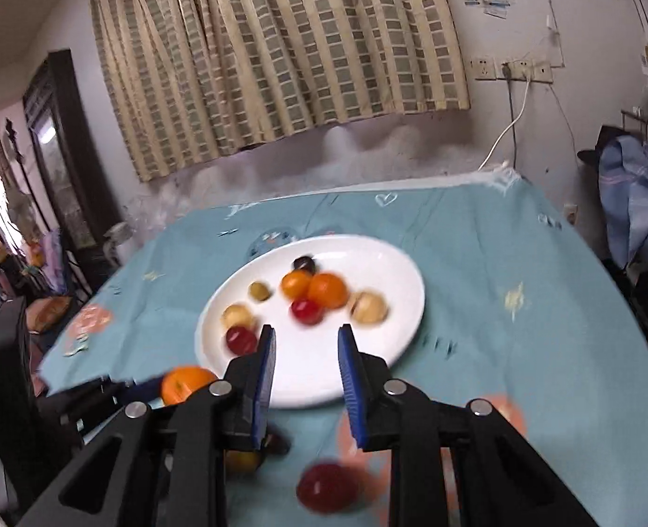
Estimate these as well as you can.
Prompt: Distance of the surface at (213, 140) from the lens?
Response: 0.955 metres or so.

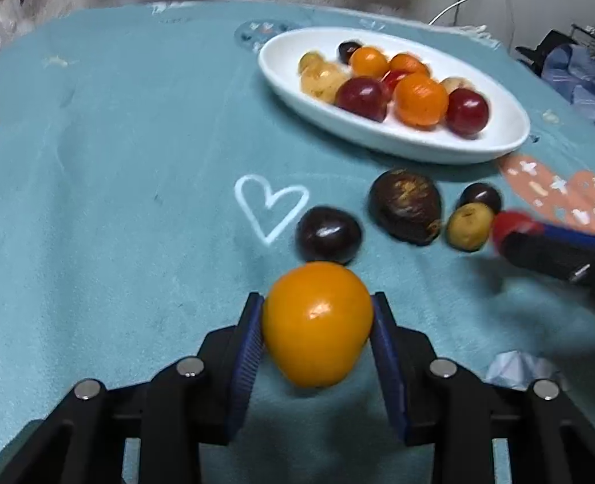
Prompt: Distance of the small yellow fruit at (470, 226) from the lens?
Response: 0.176 metres or so.

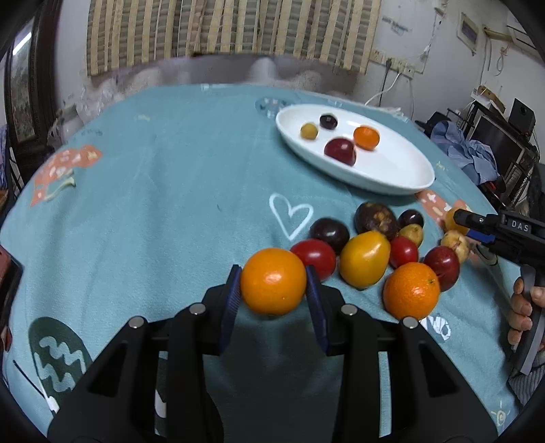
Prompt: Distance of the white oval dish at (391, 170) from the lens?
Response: 0.273 metres or so.

